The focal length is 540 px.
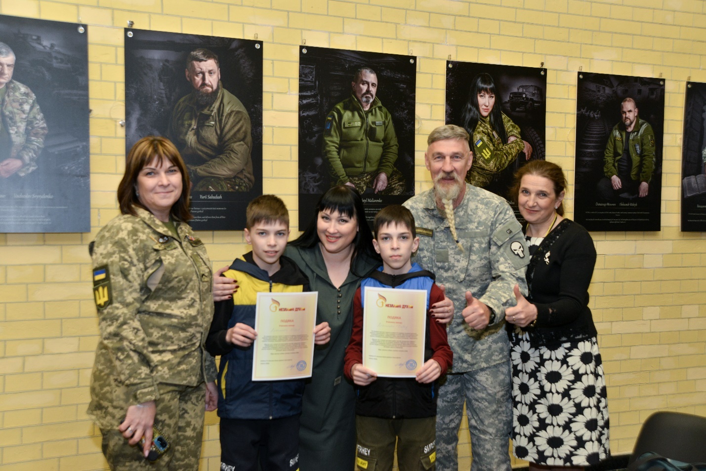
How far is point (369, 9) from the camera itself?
4.10m

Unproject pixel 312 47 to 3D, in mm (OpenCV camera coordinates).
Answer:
(-294, -1385, 3949)

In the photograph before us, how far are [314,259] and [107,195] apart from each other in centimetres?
177

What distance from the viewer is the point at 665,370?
16.5 ft

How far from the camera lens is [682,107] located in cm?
499

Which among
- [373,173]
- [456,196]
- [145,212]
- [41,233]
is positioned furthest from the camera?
[373,173]

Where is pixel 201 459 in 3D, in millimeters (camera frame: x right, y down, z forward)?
(-1095, 1626, 3893)

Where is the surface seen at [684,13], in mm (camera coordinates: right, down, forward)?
(3052, -2049, 4949)

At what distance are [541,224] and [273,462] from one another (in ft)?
6.33

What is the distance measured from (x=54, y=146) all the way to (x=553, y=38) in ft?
13.1

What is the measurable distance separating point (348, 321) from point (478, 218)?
934mm

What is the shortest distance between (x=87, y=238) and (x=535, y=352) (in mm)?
2913

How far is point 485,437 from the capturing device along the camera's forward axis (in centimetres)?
292

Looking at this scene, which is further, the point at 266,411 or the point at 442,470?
the point at 442,470

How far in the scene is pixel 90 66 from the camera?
3.51m

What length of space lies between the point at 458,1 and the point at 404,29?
0.54 metres

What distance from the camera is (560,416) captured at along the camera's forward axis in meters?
2.91

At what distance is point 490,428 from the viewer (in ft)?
9.53

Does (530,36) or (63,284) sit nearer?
(63,284)

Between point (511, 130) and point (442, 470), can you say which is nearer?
point (442, 470)

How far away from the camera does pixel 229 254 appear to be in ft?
12.8

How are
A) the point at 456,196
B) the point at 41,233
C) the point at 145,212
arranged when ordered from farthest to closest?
the point at 41,233 > the point at 456,196 > the point at 145,212

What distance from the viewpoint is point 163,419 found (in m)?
2.20
